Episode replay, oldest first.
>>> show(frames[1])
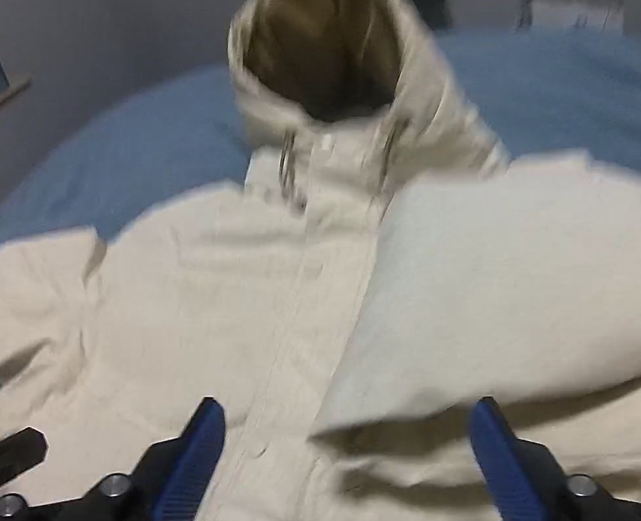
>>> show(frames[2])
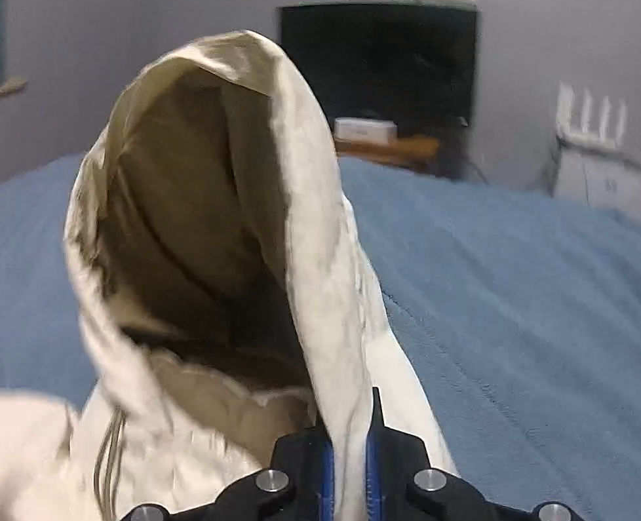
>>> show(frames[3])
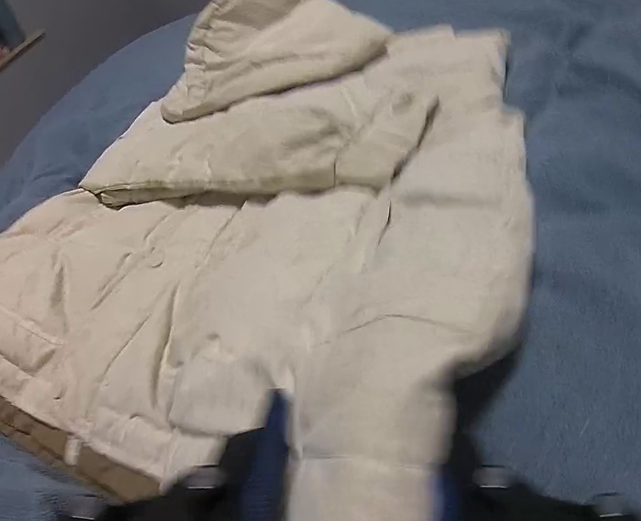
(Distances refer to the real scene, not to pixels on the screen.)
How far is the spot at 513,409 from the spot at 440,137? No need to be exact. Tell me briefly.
I get 224 millimetres.

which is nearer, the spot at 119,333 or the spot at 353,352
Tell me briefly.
Should be the spot at 353,352.

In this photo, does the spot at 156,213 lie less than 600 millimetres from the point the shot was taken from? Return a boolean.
True

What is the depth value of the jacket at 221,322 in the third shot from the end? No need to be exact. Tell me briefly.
Approximately 316 millimetres.

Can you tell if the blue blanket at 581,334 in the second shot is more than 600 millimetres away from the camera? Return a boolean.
False

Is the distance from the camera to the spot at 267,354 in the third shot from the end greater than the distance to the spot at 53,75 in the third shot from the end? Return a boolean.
False

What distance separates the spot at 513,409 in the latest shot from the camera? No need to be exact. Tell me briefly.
About 127 millimetres from the camera.

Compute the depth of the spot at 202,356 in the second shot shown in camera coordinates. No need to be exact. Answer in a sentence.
The spot at 202,356 in the second shot shown sits about 269 millimetres away.

